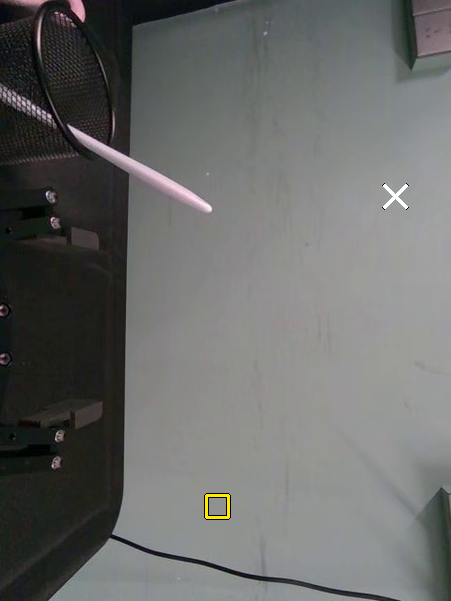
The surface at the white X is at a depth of 29.4 inches.
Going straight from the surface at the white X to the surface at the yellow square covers 28.8 inches.
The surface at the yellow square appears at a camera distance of 29.8 inches.
